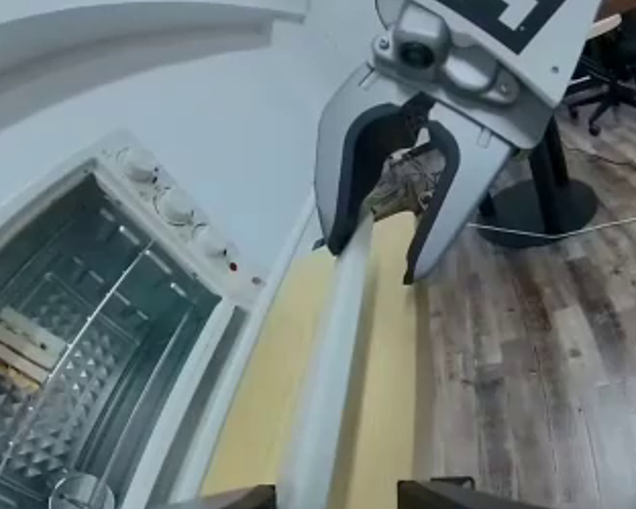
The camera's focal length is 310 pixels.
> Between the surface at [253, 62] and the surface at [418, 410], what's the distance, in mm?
1804 mm
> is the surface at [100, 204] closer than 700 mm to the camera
yes
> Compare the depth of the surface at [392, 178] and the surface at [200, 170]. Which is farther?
the surface at [392, 178]
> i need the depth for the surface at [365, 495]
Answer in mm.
127 mm
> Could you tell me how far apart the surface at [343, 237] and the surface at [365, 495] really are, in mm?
153 mm
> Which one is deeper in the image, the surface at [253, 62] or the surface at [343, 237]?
the surface at [253, 62]
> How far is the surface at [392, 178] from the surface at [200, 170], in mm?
1147 mm
